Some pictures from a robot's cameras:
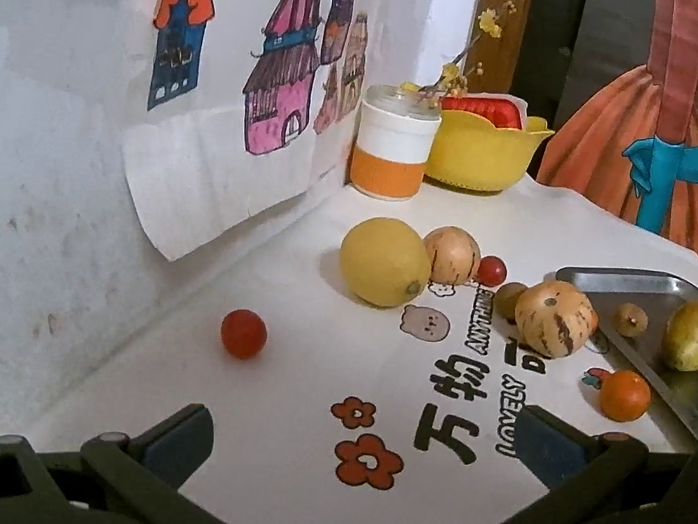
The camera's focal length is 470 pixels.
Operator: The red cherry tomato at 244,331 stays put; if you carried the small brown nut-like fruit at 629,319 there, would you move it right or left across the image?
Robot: left
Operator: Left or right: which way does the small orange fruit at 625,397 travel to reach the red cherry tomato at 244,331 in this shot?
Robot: left
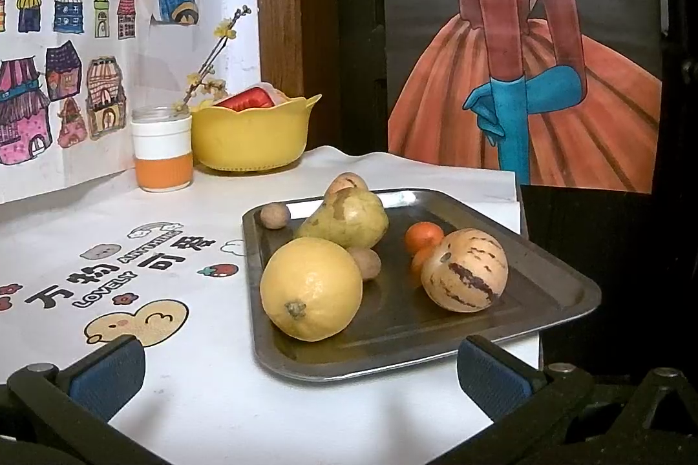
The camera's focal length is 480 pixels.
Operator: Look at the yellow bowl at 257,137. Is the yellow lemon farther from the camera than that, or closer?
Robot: closer
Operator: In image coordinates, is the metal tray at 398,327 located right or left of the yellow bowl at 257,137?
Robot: right
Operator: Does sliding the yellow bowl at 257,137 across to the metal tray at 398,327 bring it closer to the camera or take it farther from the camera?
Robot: closer
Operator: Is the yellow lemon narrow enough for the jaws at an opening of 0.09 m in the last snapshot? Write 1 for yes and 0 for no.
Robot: 1
